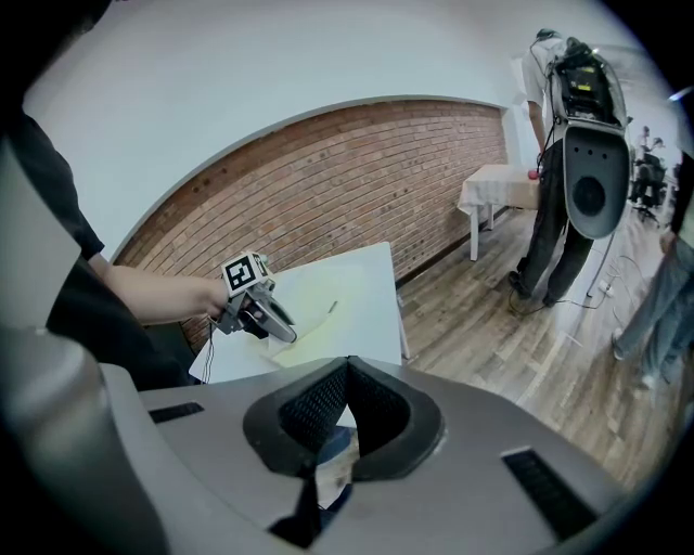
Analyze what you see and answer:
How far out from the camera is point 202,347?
0.998m

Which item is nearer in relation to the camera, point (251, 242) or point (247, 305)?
point (247, 305)

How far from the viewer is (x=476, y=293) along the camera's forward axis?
1.081 metres

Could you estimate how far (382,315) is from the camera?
0.378 metres

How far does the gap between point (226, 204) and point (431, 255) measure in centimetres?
167.2

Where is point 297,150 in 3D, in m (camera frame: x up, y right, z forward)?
(0.723, -0.287, 0.774)

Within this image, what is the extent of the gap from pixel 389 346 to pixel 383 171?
1.116 meters

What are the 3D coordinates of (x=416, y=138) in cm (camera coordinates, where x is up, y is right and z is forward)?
(104.8, 51.7, 96.3)

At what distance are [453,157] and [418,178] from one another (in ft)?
1.689

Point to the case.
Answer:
[313,315]

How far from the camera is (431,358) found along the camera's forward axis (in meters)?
0.890

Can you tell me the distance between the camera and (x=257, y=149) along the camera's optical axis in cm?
69.4

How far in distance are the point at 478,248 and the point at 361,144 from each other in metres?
1.484

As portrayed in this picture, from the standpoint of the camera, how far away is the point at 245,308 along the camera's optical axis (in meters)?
0.287

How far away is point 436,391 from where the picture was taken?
0.178 ft

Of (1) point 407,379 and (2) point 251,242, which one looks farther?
(2) point 251,242

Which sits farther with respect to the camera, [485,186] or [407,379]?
[485,186]

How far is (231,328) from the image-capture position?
0.946ft
